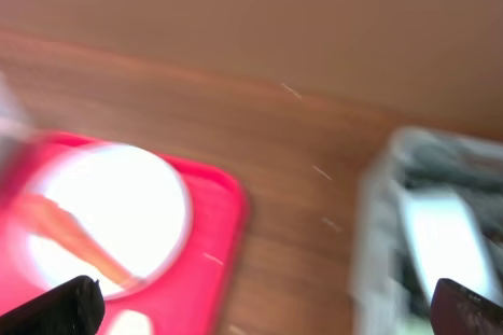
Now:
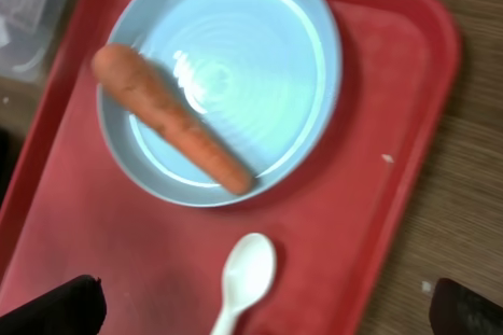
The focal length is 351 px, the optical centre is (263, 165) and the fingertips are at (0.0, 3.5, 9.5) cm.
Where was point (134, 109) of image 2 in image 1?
[51, 235]
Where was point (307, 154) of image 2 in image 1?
[170, 259]
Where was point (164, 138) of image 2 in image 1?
[74, 253]
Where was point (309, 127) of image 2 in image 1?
[174, 243]
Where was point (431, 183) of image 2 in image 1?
[241, 272]
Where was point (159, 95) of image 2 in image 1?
[69, 225]
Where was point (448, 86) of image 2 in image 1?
[242, 218]
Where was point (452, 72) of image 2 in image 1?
[243, 212]
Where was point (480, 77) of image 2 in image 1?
[260, 214]
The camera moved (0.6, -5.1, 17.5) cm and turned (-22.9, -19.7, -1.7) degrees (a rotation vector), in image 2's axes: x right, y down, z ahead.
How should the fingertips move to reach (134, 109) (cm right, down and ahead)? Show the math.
In image 1: (51, 235)
Lens distortion: small
Without the rotation = (51, 235) rotated by (22.9, 19.7, 1.7) degrees = (193, 88)
Disparity in x = 193 - 134 = 59 px
Pixels from centre = 193 - 263 = -70 px
Depth = (focal length * move right - pixels from centre * move ahead) / disparity = (351 * 0.6 - (-70) * 17.5) / 59 = (210.6 - (-1225)) / 59 = 1435.6 / 59 = 24.3 cm
Right of the camera = (x - centre x) * depth / focal length = (134 - 263) * 24.3 / 351 = -8.9 cm
Down from the camera = (y - centre y) * depth / focal length = (109 - 165) * 24.3 / 351 = -3.9 cm
From the fingertips = (right, down, depth) - fingertips = (-8.9, -3.9, 24.3) - (0.0, 3.5, 9.5) = (-8.9, -7.4, 14.8) cm
Would the fingertips close on that exact spot? no
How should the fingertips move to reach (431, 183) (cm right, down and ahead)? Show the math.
In image 1: (241, 272)
Lens distortion: small
Without the rotation = (241, 272) rotated by (22.9, 19.7, 1.7) degrees = (363, 129)
Disparity in x = 363 - 431 = -68 px
Pixels from centre = 363 - 263 = 100 px
Depth = (focal length * move right - pixels from centre * move ahead) / disparity = (351 * 0.6 - 100 * 17.5) / (-68) = (210.6 - 1750) / (-68) = -1539.4 / (-68) = 22.6 cm
Right of the camera = (x - centre x) * depth / focal length = (431 - 263) * 22.6 / 351 = 10.8 cm
Down from the camera = (y - centre y) * depth / focal length = (183 - 165) * 22.6 / 351 = 1.2 cm
From the fingertips = (right, down, depth) - fingertips = (10.8, 1.2, 22.6) - (0.0, 3.5, 9.5) = (10.8, -2.3, 13.1) cm
Would the fingertips close on that exact spot? no
